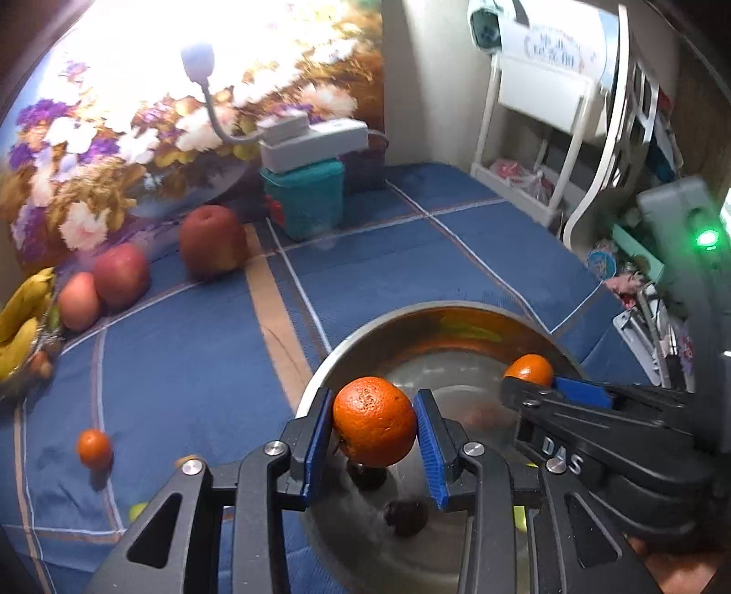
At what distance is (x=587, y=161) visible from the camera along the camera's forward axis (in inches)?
19.87

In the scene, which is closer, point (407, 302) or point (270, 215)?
point (407, 302)

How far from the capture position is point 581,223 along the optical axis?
35.2cm

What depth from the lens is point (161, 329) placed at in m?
0.22

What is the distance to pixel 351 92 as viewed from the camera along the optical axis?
11.13 inches

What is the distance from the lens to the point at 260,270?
0.903 ft

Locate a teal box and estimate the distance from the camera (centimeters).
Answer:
[306, 197], 27.5 centimeters

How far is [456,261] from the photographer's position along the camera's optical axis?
305 mm

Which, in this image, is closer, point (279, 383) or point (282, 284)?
point (279, 383)

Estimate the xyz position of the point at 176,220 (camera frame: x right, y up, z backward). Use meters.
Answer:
(-0.249, 0.129, -0.280)

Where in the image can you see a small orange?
[94,449]

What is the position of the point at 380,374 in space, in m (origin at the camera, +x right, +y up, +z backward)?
(0.008, -0.041, -0.209)

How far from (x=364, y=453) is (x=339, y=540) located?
7.9cm

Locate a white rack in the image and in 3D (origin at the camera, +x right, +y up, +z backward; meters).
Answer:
(539, 137), at (0.483, 0.523, -0.566)

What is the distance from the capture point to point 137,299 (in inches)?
9.71

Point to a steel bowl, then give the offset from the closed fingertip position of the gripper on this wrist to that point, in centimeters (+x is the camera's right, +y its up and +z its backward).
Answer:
(437,310), offset (5.4, 4.3, -8.8)

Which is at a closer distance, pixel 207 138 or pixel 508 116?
pixel 207 138

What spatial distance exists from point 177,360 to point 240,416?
0.09 meters

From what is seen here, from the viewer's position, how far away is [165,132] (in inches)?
8.03

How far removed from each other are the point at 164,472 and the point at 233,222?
0.798ft

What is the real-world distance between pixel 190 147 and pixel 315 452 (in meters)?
0.35
